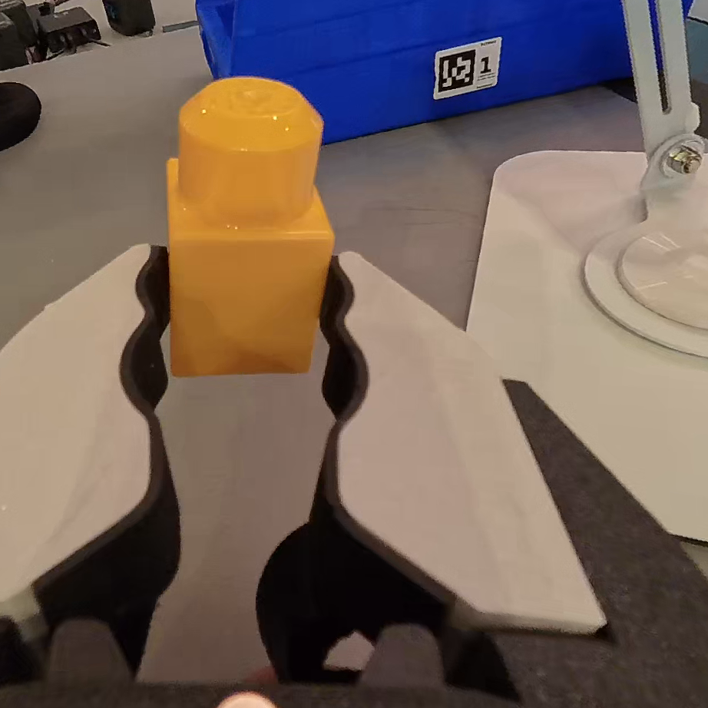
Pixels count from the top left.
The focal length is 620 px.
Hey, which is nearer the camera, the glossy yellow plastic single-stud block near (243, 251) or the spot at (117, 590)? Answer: The spot at (117, 590)
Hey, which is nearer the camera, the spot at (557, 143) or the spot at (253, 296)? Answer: The spot at (253, 296)
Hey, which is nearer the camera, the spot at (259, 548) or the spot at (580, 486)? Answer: The spot at (580, 486)
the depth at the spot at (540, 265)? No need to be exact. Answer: 29 cm
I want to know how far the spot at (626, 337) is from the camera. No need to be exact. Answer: 25 cm
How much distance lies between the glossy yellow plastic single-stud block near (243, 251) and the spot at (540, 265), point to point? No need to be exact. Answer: 20 cm
